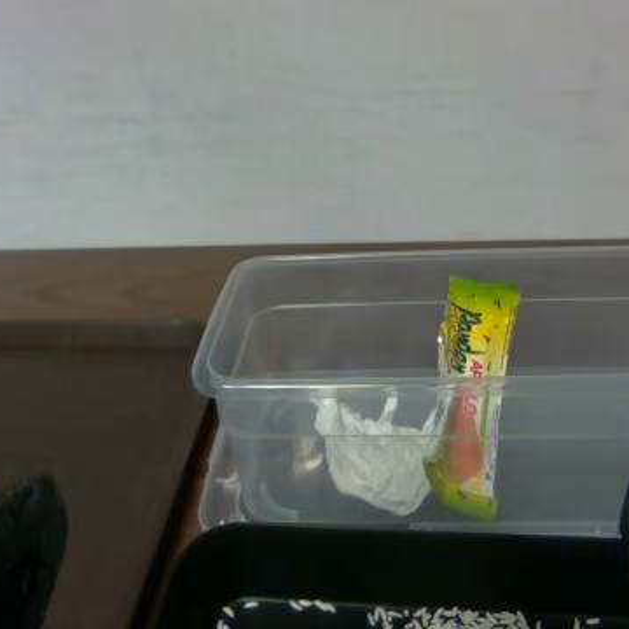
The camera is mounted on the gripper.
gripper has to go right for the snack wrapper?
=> Yep.
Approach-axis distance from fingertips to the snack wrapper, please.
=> 8.9 inches.
